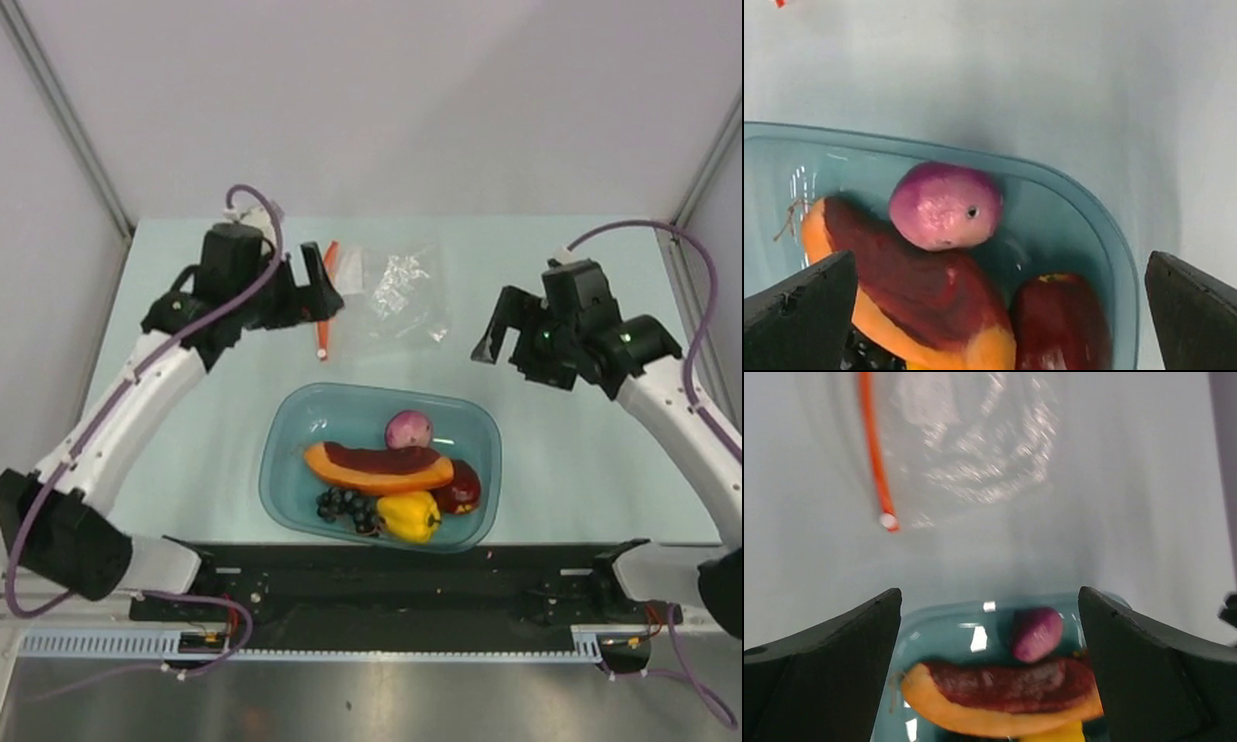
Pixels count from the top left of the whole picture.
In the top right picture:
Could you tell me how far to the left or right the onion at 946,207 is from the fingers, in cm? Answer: Around 3.4 cm left.
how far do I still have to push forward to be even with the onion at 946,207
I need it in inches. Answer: 4.5 in.
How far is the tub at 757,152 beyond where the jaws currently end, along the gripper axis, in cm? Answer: It's 20.6 cm.
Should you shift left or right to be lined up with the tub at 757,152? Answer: Looks like left.
